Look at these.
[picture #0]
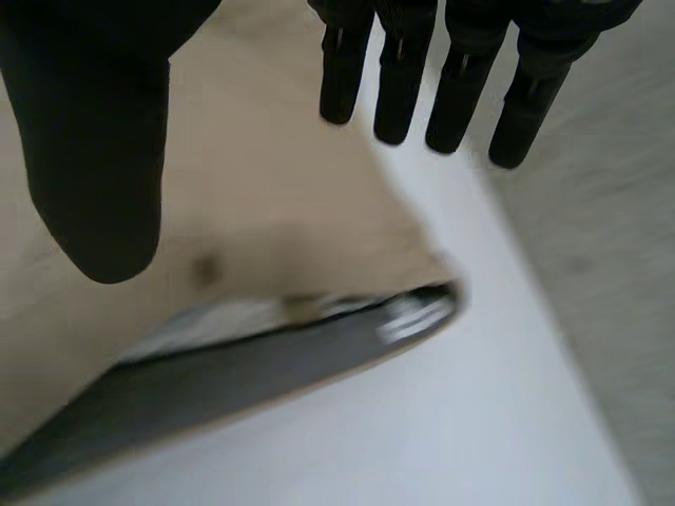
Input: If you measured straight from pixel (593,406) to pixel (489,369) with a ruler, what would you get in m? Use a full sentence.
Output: In the real scene, pixel (593,406) and pixel (489,369) are separated by 0.243 meters, point to point.
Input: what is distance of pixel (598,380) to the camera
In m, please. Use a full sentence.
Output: Pixel (598,380) has a depth from the camera of 0.601 meters.
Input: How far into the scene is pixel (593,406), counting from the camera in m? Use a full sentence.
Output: Pixel (593,406) lies at roughly 0.570 meters from the camera.
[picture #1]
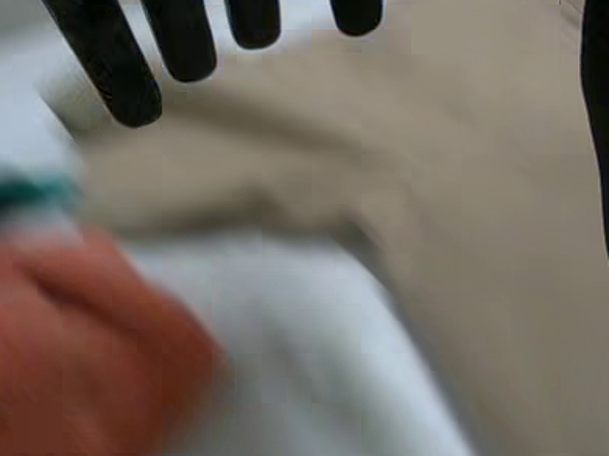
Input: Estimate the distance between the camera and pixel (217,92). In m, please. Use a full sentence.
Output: Pixel (217,92) appears at a camera distance of 0.453 meters.
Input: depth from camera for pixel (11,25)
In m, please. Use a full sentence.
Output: Pixel (11,25) is at a depth of 0.709 meters.
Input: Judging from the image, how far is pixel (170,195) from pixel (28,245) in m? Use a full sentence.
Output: A string stretched from pixel (170,195) to pixel (28,245) would measure 0.137 meters.
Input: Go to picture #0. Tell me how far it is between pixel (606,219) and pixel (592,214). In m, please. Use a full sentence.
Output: The distance from pixel (606,219) to pixel (592,214) is 0.021 meters.
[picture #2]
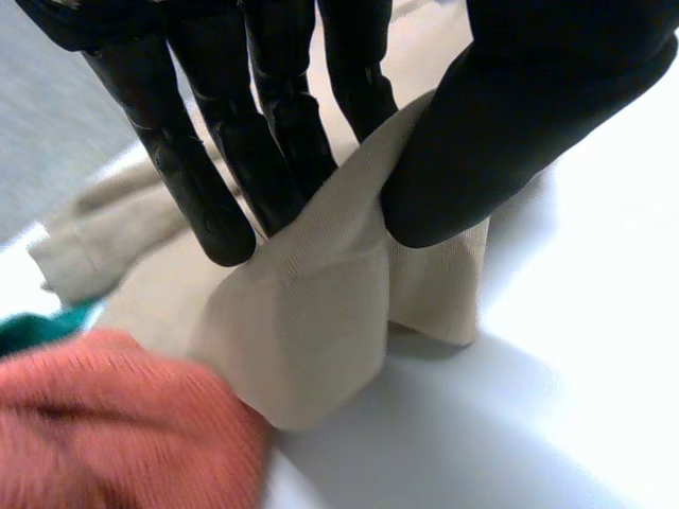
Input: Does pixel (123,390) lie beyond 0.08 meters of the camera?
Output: Yep
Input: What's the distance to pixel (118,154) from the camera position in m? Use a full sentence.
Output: The distance between the camera and pixel (118,154) comes out to 0.633 meters.
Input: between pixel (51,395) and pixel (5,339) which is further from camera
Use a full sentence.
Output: Of the two, pixel (51,395) and pixel (5,339), the farther is pixel (5,339).
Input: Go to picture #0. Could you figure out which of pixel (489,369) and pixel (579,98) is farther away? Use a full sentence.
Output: Of pixel (489,369) and pixel (579,98), the more remote from the camera is pixel (579,98).
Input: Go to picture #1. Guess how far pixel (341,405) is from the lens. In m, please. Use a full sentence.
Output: Relative to the camera, pixel (341,405) sits at a depth of 0.266 meters.
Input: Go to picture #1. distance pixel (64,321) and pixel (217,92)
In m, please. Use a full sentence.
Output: The real-world distance between pixel (64,321) and pixel (217,92) is approximately 0.259 meters.
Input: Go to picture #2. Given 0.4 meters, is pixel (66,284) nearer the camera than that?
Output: Yep
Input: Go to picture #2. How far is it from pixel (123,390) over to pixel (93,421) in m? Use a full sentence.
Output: Pixel (93,421) lies at a distance from pixel (123,390) of about 0.013 meters.
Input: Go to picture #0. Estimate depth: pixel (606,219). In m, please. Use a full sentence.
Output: From where the picture was taken, pixel (606,219) is about 0.589 meters away.
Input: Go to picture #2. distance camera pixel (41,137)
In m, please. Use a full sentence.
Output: Judging by eye, pixel (41,137) is 0.569 meters from the camera.
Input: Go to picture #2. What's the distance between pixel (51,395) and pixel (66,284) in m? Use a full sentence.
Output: The direct distance between pixel (51,395) and pixel (66,284) works out to 0.196 meters.
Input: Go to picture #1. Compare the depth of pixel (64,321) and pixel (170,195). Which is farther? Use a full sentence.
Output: Comparing how far pixel (64,321) and pixel (170,195) are from the camera, the farther is pixel (170,195).
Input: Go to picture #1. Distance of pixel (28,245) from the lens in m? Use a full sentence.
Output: Pixel (28,245) sits 0.246 meters from the camera.
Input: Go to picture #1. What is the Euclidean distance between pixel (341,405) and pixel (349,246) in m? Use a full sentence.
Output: Between pixel (341,405) and pixel (349,246), the distance is 0.092 meters.
